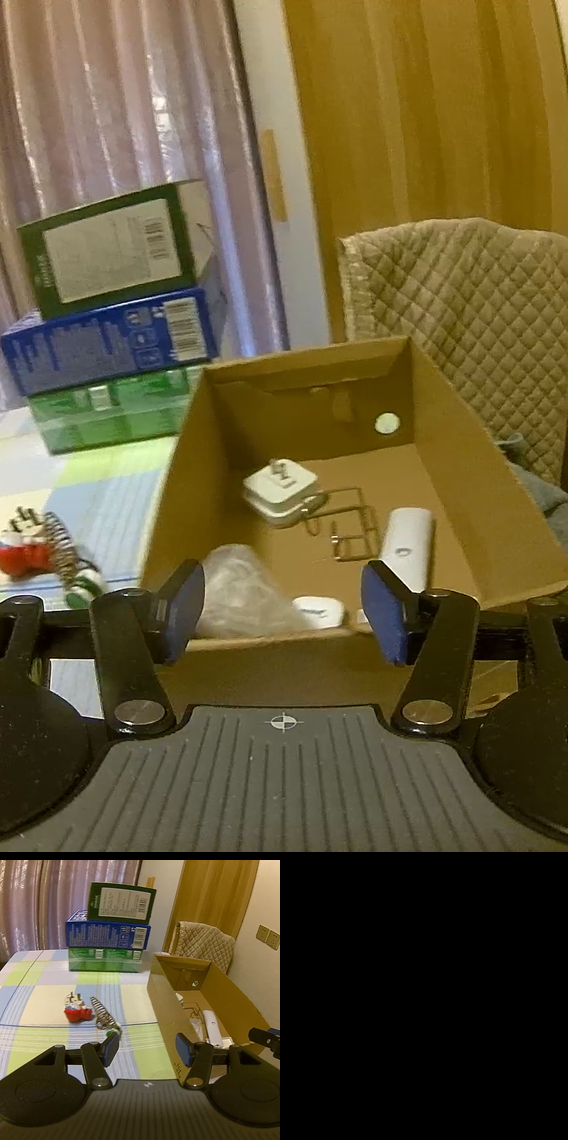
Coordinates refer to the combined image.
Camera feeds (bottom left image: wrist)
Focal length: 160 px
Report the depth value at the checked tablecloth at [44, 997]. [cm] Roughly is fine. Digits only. 42
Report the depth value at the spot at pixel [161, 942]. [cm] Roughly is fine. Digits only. 81
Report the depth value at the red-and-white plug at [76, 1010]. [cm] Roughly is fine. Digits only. 36
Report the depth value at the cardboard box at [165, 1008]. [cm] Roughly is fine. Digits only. 37
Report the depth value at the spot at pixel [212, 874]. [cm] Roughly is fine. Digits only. 56
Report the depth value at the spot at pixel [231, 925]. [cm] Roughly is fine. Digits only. 79
